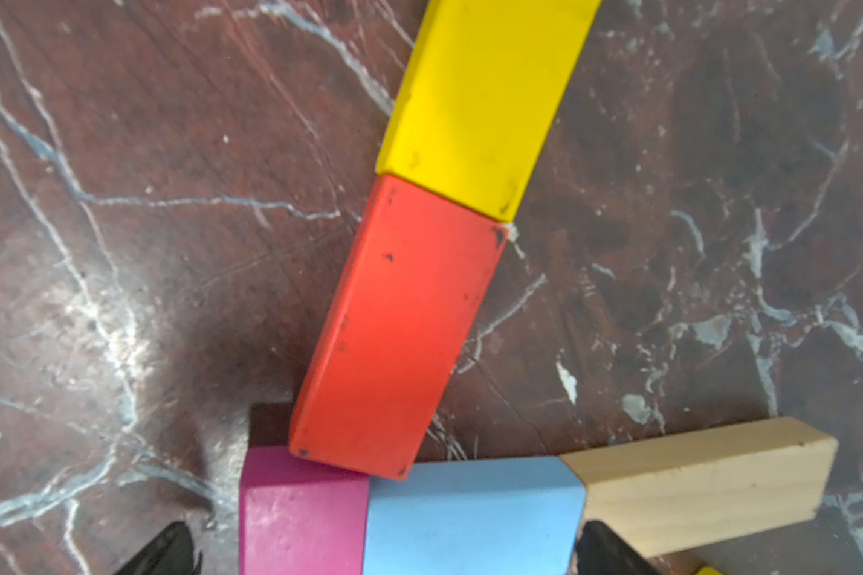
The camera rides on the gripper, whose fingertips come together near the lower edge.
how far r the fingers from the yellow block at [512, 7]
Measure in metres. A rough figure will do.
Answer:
0.11
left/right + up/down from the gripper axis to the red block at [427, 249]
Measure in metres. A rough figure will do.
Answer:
0.01 to the right, 0.06 up
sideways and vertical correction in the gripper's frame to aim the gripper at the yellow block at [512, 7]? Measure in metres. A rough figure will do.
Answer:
0.02 to the right, 0.10 up
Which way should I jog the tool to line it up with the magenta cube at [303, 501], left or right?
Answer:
left
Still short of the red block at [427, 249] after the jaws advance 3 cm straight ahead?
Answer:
No.
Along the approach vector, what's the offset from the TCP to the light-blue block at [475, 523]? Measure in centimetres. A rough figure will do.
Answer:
1
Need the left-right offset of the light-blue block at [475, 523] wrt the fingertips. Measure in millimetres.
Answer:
23 to the right
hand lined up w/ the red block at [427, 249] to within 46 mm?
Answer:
No.
